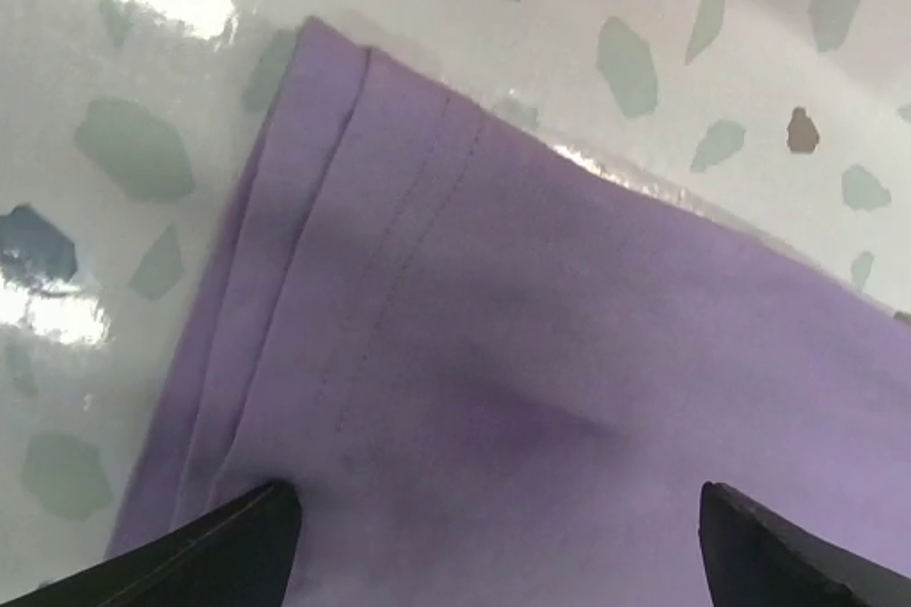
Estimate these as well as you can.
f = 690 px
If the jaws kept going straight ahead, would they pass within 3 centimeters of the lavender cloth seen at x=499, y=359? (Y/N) Y
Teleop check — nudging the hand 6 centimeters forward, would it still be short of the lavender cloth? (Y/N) N
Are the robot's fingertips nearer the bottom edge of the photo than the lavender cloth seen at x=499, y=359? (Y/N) Y
